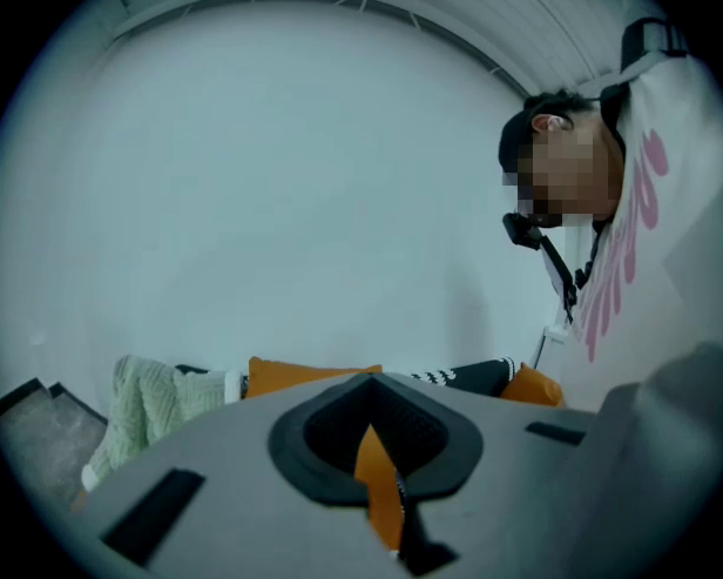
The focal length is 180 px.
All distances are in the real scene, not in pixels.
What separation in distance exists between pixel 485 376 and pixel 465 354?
150 mm

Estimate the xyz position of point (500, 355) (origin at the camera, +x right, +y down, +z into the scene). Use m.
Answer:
(0.781, 0.373, 0.810)

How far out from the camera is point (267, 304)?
0.46 metres

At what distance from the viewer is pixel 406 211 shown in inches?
21.52

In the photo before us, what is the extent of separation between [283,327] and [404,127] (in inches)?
31.40

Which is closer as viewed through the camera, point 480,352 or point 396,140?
point 396,140

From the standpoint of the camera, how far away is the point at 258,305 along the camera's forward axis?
448 millimetres

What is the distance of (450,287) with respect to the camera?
63.8 centimetres

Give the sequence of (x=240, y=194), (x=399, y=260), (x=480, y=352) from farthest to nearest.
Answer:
(x=480, y=352)
(x=399, y=260)
(x=240, y=194)

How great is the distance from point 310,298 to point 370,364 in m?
0.30

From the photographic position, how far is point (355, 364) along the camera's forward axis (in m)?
0.56

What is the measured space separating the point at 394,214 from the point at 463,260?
13.39 inches

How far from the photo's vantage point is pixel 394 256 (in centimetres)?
55.3

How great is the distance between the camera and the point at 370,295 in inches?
21.41

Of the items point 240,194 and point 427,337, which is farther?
point 427,337

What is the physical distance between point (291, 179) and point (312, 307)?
36.9 centimetres

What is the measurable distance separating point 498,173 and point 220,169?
1.15 m

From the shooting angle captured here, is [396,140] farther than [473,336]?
No

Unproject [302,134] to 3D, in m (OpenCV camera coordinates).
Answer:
(-0.177, -0.458, 0.411)

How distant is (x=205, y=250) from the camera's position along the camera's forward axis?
38.4cm

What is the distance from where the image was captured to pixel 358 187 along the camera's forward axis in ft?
1.61

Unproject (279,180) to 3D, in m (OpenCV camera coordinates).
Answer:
(-0.226, -0.301, 0.421)

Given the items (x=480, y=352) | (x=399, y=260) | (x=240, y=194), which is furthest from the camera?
(x=480, y=352)
